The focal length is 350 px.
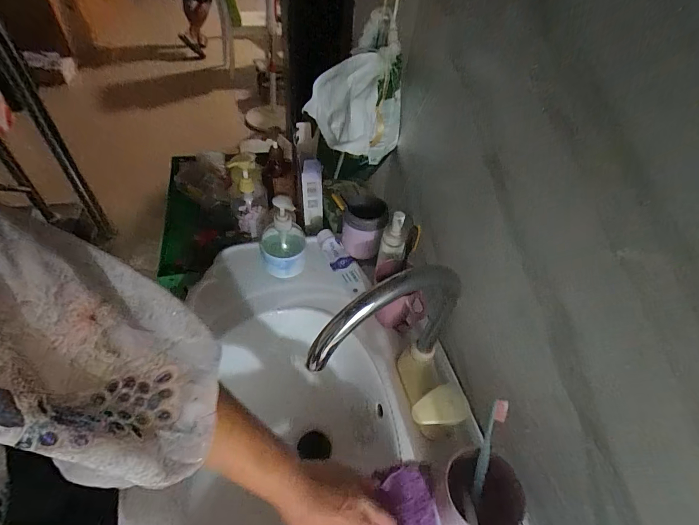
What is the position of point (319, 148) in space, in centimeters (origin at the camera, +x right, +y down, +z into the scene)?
(-5.7, -21.2, 65.2)

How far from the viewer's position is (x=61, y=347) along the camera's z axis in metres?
0.237

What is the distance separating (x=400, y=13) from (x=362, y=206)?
13.06 inches

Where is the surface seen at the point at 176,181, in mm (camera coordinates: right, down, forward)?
(-478, -225, 969)

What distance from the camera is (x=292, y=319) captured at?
25.52 inches

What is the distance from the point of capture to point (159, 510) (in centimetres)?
45.0

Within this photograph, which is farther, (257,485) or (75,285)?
(257,485)

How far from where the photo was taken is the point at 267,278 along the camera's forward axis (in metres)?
0.681

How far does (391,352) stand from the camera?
598 millimetres

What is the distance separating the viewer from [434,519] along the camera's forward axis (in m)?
0.439

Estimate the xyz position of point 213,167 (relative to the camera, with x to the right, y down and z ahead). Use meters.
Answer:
(-0.408, -0.284, 1.049)

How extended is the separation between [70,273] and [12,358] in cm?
7.3

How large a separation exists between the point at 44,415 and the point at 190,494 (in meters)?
0.357

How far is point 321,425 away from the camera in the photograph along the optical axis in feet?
2.147

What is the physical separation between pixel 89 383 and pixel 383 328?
44.7 centimetres

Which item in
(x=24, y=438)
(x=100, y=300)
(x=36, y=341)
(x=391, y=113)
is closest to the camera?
(x=24, y=438)

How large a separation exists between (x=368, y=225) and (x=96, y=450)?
49.7cm

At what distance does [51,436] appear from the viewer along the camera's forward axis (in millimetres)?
202

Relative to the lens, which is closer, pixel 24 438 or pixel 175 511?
pixel 24 438

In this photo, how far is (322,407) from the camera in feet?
2.155

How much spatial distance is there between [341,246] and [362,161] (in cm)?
17.8

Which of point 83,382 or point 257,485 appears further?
point 257,485

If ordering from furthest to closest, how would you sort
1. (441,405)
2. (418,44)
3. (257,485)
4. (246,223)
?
(246,223), (418,44), (441,405), (257,485)
